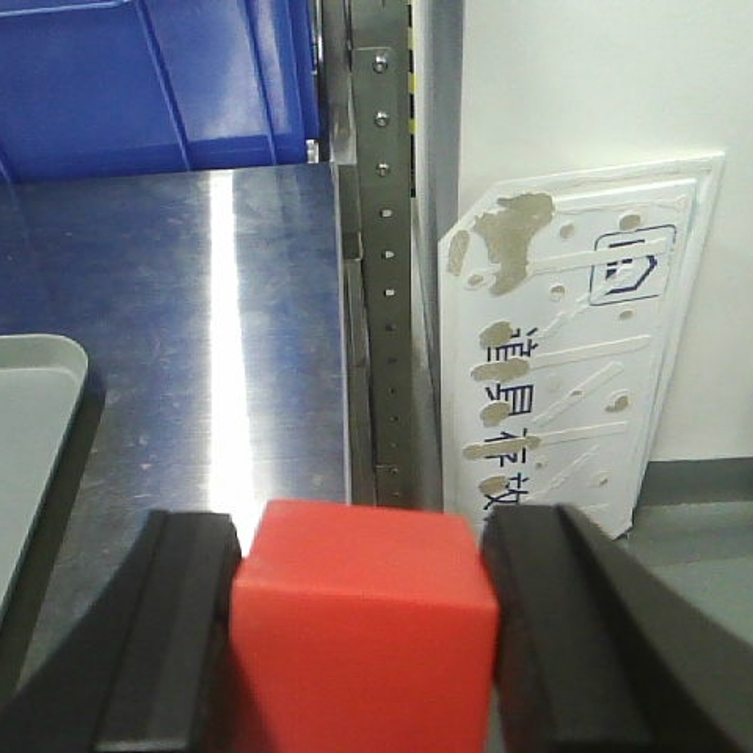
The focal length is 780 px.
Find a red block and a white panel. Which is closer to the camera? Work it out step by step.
Red block: pixel (363, 598), depth ≈ 9.6 cm
White panel: pixel (573, 345), depth ≈ 94.9 cm
Compare the depths: 9.6 < 94.9
Closer: red block
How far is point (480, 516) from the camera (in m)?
1.130
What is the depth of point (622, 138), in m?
0.807
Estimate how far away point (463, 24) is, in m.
0.736
